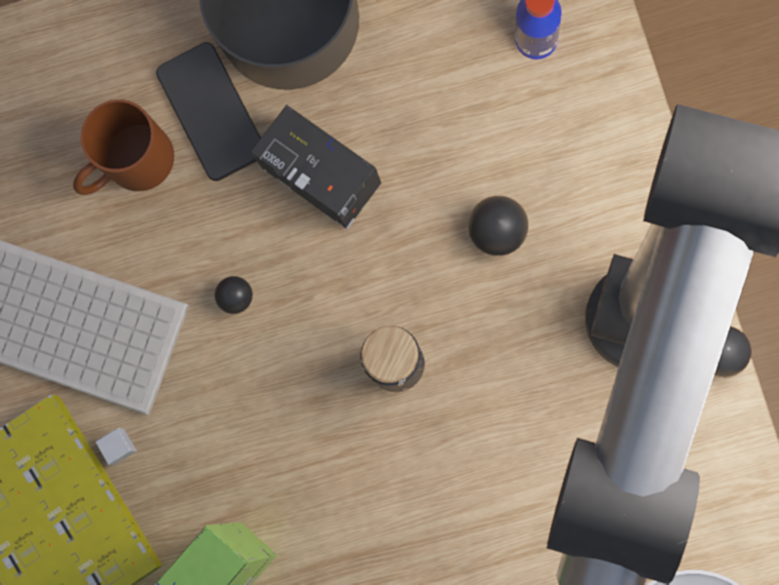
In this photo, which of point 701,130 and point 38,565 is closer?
point 701,130

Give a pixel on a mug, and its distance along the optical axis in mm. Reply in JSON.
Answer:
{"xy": [122, 146], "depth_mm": 1623}

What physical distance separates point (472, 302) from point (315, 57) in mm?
319

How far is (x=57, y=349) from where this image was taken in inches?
62.23

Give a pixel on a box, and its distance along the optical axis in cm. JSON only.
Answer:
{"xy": [316, 167], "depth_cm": 152.5}

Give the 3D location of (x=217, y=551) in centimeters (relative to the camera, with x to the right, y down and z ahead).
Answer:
(-16.5, 24.9, 136.2)

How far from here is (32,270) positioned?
159.8cm

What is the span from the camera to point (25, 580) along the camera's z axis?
5.031ft

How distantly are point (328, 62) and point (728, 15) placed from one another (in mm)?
1040

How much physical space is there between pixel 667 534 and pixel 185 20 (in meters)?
0.893

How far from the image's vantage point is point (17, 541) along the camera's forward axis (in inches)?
60.64

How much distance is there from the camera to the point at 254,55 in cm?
162.7

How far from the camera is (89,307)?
5.210 ft

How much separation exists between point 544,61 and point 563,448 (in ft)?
1.428

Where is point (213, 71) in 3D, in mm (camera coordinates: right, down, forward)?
(-202, -253, 1623)

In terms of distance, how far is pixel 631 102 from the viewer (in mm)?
1590

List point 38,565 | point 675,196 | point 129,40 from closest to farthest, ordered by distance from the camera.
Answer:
1. point 675,196
2. point 38,565
3. point 129,40

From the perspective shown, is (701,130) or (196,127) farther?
(196,127)

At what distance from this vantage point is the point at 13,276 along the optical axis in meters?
1.599
